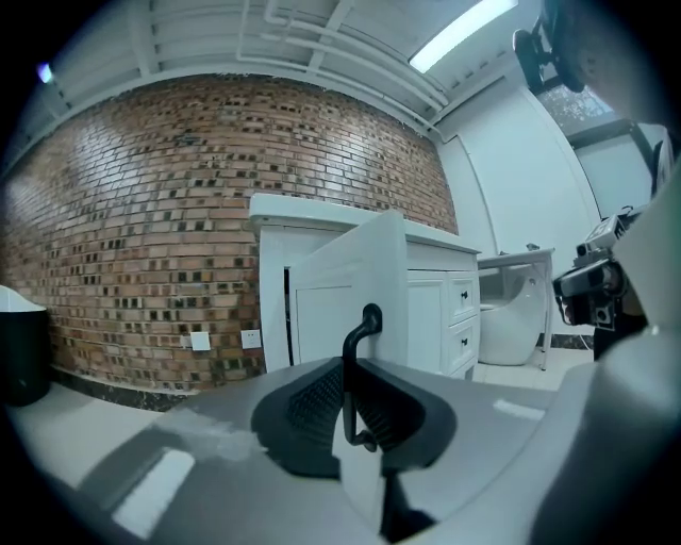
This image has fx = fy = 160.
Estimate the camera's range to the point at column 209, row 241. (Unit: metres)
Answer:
0.616
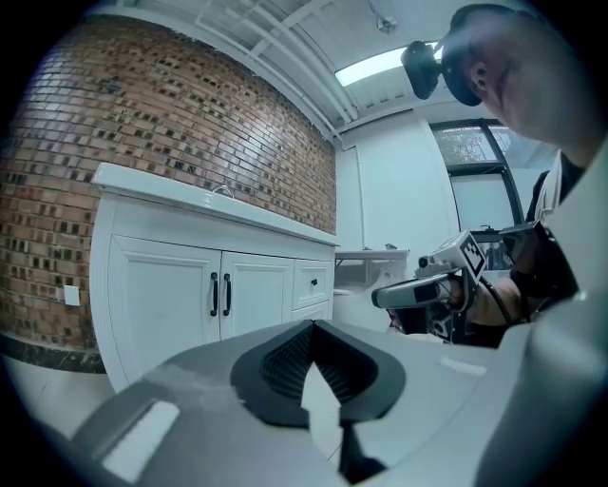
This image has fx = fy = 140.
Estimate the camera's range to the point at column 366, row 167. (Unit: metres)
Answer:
1.632
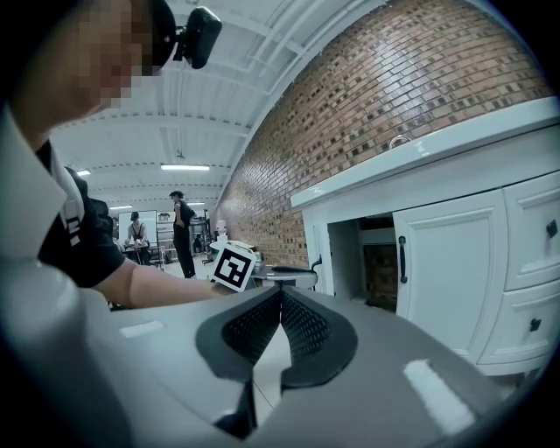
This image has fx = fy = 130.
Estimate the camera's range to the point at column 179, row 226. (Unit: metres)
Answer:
2.233
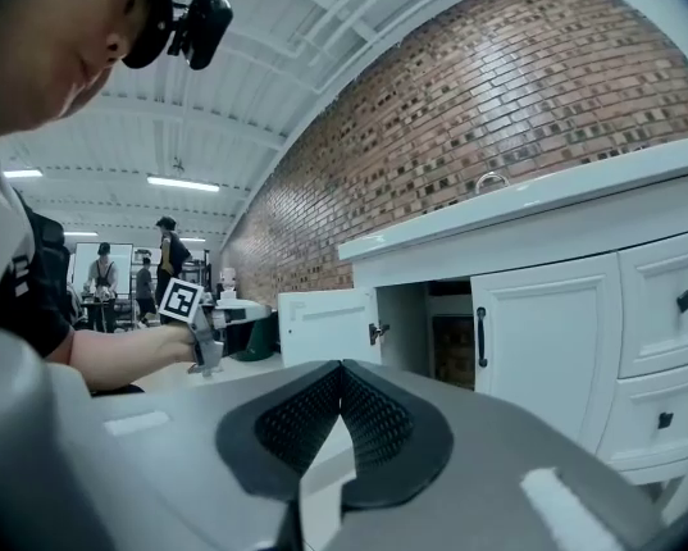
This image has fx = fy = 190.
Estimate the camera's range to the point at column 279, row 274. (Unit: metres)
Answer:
2.210
